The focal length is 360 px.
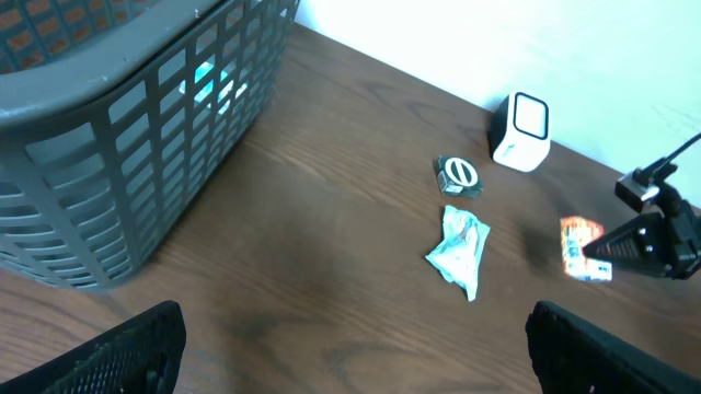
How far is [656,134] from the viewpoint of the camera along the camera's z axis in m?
0.688

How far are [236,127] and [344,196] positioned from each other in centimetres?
16.8

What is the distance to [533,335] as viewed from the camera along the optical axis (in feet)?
0.296

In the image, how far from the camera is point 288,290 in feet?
1.272

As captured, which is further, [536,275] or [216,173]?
[536,275]

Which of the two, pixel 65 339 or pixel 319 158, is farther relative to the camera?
pixel 319 158

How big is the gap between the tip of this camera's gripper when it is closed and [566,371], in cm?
5.1

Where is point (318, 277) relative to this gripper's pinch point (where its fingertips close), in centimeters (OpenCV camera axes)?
(-3.9, 5.8, 31.3)

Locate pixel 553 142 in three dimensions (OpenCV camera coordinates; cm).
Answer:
(42.0, -11.5, 74.2)

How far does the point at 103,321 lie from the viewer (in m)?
0.318

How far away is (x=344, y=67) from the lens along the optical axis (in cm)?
65.7

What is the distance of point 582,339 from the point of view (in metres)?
0.072

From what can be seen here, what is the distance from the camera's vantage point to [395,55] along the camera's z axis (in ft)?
2.277

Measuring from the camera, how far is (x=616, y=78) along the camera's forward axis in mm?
631

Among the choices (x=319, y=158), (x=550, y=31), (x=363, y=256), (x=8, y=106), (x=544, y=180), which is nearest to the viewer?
(x=8, y=106)

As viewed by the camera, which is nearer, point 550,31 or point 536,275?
point 536,275

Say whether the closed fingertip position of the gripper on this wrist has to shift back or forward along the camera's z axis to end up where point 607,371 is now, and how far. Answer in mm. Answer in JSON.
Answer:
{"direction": "back", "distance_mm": 31}

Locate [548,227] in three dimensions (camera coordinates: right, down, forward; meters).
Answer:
(0.322, 0.048, 0.585)

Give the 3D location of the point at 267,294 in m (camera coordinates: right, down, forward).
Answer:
(-0.091, 0.104, 0.378)

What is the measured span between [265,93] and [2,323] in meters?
0.340

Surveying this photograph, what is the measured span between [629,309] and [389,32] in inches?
24.06

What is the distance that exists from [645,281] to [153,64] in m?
0.742

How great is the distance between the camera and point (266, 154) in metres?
0.484

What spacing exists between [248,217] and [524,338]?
37.7 centimetres

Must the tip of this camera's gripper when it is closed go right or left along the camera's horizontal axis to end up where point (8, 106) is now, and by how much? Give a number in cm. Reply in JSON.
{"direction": "left", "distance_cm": 12.1}

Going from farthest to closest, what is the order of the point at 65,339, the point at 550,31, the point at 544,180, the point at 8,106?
the point at 544,180 > the point at 550,31 > the point at 65,339 > the point at 8,106

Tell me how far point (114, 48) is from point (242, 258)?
0.894 ft
